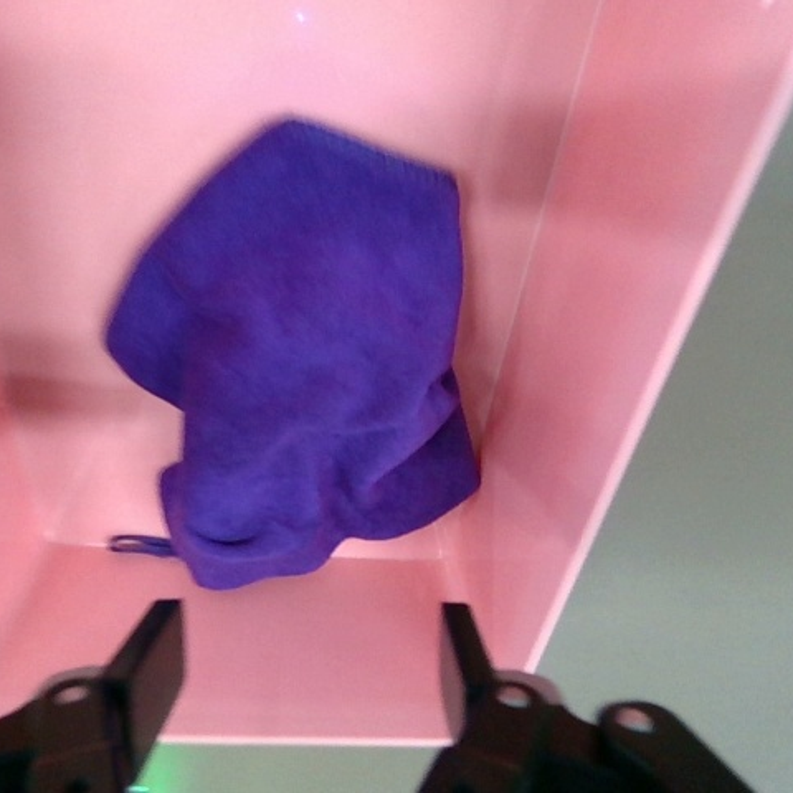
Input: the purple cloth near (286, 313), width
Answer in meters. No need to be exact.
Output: Approximately 0.13 m.
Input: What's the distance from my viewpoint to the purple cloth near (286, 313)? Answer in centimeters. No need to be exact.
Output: Looks like 24 cm.
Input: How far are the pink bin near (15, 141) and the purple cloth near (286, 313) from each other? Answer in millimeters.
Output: About 113 mm apart.
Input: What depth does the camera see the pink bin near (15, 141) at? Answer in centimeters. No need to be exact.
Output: The depth is 22 cm.
